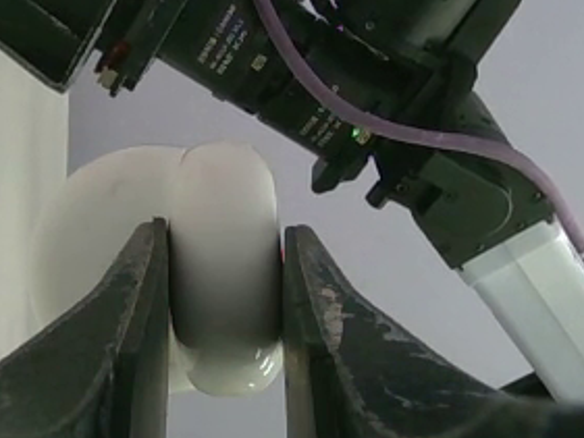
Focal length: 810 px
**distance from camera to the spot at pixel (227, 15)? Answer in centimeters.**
roughly 34.4 centimeters

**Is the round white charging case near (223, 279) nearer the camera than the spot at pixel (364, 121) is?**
yes

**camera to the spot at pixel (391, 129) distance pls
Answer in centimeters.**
roughly 34.9 centimeters

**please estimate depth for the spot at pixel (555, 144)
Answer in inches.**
roughly 34.1 inches

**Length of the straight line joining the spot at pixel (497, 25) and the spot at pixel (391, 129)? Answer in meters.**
roughly 0.067 meters

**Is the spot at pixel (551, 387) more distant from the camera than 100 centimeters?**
no

